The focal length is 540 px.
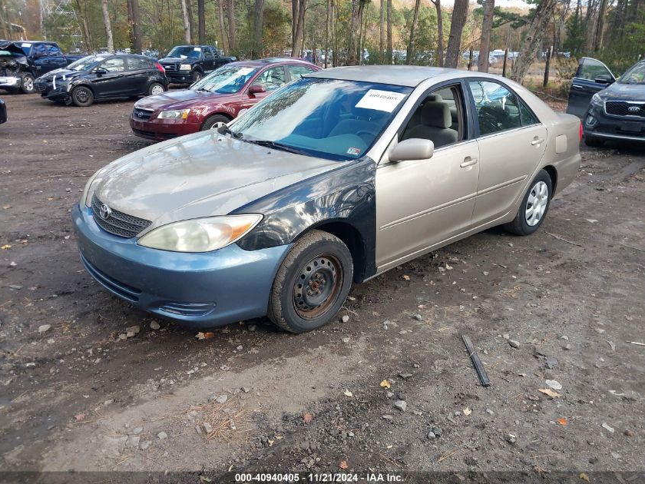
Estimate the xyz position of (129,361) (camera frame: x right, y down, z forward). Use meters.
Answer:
(-1.24, 0.77, 3.44)

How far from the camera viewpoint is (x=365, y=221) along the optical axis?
386cm

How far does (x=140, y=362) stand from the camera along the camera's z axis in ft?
11.3

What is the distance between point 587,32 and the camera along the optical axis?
33542 millimetres

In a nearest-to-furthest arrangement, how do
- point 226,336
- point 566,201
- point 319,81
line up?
point 226,336 → point 319,81 → point 566,201

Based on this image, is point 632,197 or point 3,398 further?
point 632,197

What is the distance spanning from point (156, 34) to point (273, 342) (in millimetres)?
34947

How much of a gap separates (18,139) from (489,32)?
43.6 feet

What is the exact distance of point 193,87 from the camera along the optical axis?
33.1 ft

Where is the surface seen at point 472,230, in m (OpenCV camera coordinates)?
(1.39, -0.10, 4.97)

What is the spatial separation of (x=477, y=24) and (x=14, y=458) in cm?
5224

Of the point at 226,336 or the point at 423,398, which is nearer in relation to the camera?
the point at 423,398

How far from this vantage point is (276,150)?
4211 millimetres

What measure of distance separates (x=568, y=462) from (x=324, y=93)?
3318mm

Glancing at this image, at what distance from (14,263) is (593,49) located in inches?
1158

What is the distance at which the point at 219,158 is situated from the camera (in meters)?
4.06

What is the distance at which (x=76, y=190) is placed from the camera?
23.4ft

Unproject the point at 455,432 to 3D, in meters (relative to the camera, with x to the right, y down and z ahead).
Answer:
(0.73, 1.04, 2.93)

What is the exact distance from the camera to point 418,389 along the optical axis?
3.29 metres

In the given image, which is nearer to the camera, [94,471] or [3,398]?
[94,471]

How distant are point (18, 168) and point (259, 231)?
6667 mm

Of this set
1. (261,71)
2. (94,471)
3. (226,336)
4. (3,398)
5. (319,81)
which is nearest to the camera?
(94,471)

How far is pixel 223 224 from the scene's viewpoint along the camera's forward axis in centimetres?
326
